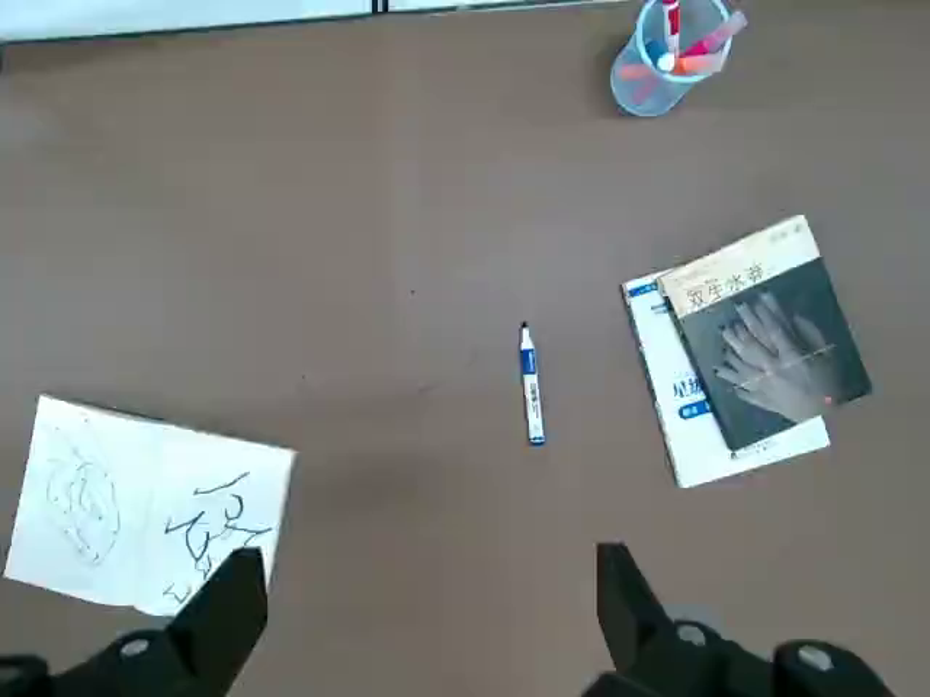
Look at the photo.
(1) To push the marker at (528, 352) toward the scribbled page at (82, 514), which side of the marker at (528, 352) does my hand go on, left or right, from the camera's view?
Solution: right
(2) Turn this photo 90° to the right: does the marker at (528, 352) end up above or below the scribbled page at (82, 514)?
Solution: below
